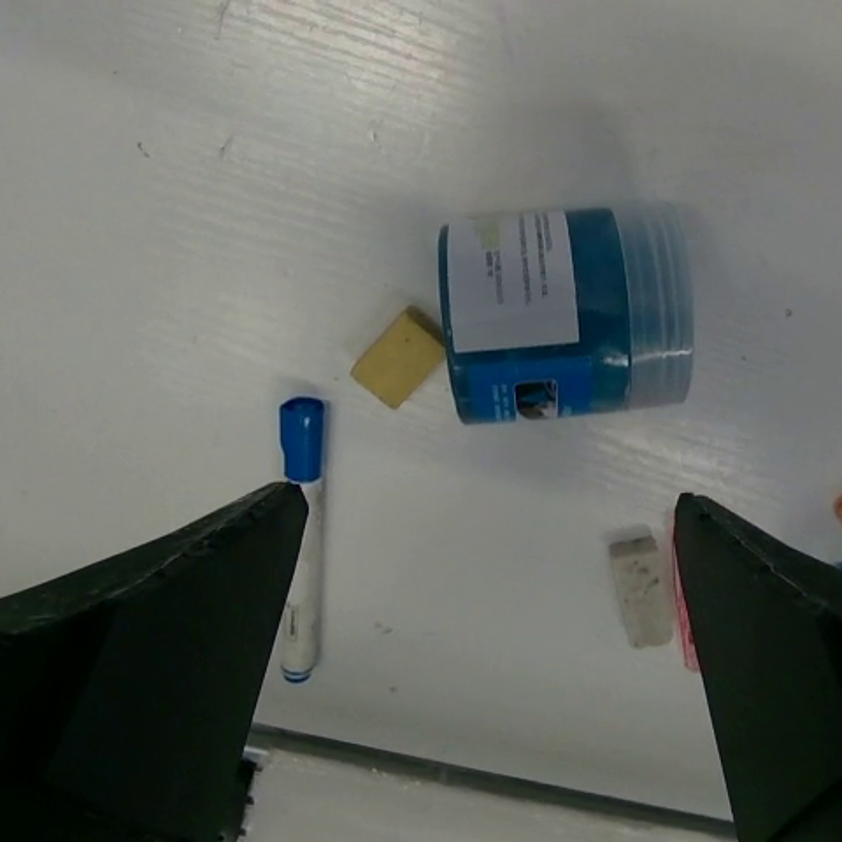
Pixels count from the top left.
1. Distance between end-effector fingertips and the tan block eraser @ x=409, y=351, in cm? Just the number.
11.3
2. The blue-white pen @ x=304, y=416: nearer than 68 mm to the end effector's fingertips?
no
